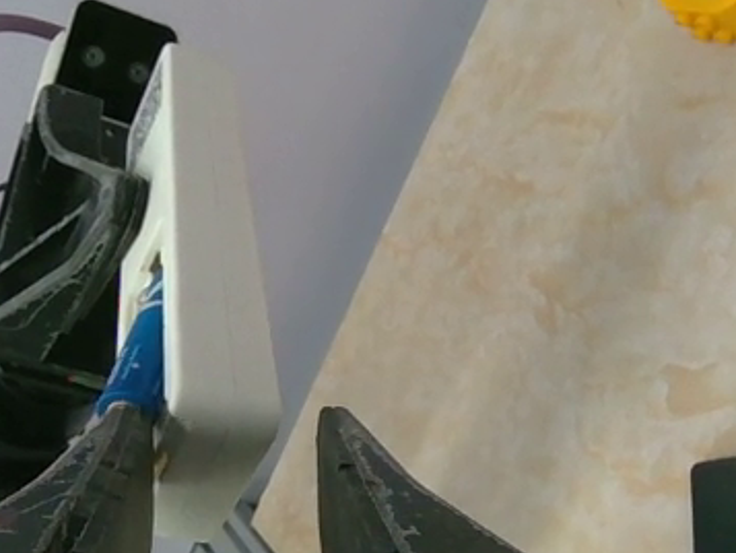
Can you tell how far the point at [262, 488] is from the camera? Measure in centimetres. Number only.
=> 77.0
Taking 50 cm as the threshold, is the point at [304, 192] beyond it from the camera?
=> Yes
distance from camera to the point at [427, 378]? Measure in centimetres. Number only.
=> 62.4
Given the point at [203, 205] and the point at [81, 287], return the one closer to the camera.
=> point at [203, 205]
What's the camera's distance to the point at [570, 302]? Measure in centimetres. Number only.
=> 54.5
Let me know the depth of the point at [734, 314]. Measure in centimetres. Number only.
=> 45.8
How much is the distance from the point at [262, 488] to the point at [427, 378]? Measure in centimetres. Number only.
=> 22.8
